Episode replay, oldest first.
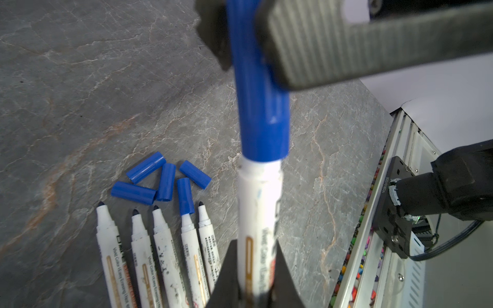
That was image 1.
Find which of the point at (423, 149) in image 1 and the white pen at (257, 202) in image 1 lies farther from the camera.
It would be the point at (423, 149) in image 1.
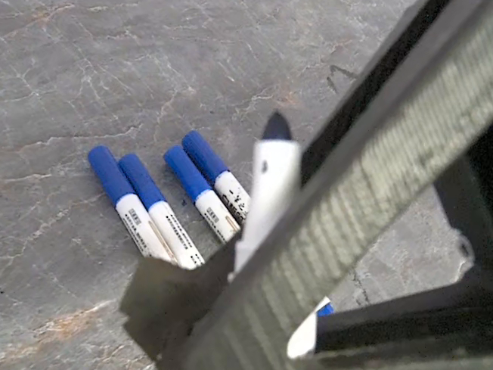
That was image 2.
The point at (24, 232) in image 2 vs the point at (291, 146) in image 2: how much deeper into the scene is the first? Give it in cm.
About 18.4cm further away.
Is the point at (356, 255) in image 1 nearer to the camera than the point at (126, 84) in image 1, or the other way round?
The point at (126, 84) in image 1 is closest.
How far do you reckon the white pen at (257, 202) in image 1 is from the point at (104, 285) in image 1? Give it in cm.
Estimated: 17.0cm.
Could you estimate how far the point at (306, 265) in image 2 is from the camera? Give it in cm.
The point at (306, 265) in image 2 sits about 6.5cm away.
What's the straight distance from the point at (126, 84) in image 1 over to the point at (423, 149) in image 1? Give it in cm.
~66.9cm
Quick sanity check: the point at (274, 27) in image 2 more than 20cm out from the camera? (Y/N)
Y.
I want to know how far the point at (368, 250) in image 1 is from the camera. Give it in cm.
It's about 26.3cm away.
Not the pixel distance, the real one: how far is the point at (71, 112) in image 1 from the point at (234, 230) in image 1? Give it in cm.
I get 19.6cm.
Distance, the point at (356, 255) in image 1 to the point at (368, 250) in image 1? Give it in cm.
~3.3cm
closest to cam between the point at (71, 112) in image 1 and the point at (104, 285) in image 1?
Looks like the point at (104, 285) in image 1.
